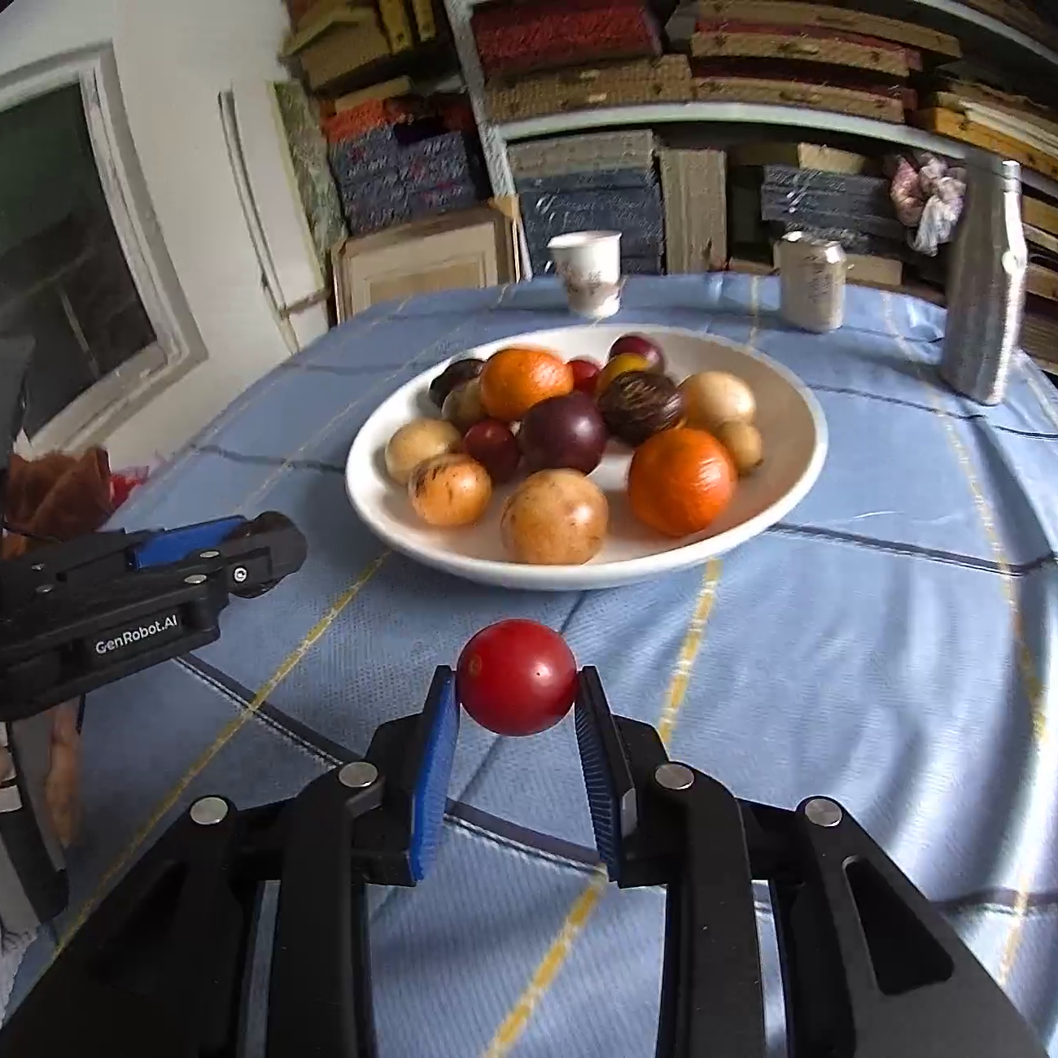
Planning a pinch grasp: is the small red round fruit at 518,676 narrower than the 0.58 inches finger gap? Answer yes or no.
No.

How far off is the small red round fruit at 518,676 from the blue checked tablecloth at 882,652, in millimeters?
148 millimeters.

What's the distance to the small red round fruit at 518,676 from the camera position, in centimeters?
11.5 centimeters.

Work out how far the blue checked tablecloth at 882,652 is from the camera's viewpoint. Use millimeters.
156 millimeters.

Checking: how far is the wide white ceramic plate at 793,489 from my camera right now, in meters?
0.177 meters.

